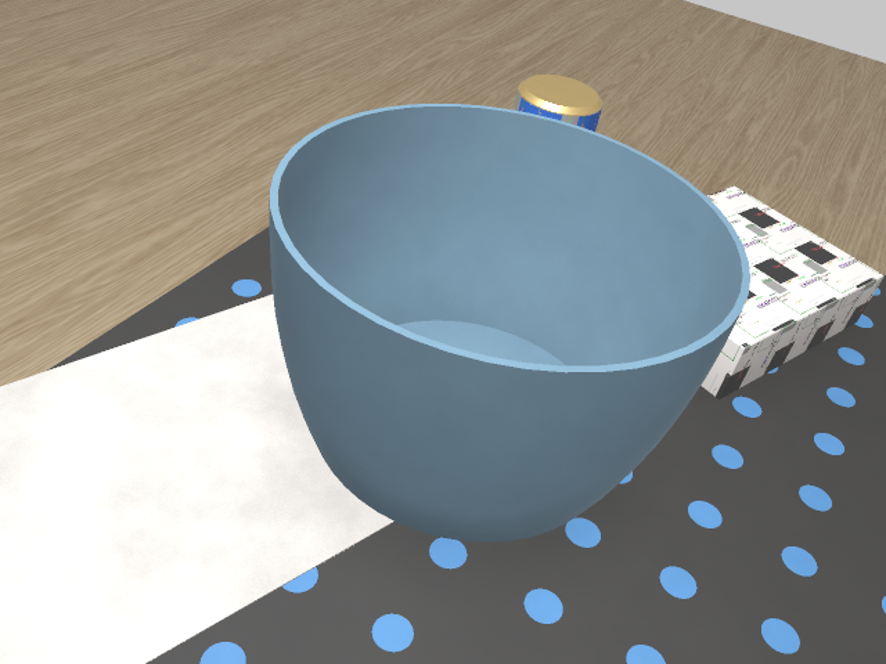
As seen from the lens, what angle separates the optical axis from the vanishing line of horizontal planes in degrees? 39 deg
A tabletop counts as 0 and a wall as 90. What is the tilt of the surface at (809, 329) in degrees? 90 deg
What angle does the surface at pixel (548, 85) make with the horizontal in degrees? 0 deg
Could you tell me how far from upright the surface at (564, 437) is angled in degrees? 4 deg
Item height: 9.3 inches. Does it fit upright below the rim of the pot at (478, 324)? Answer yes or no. no
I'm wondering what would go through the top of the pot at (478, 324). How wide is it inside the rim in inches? 9.4 inches
